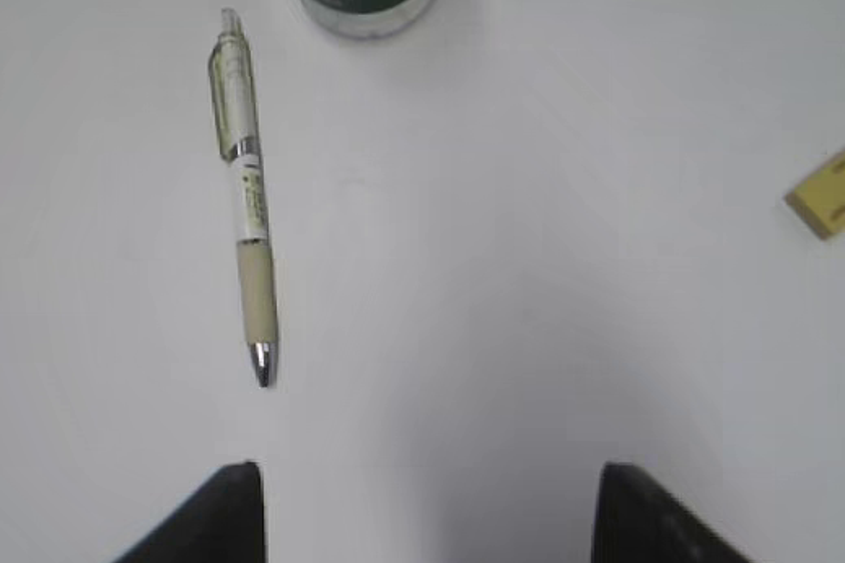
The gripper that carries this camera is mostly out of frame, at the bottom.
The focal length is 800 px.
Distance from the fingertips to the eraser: 24.5 cm.
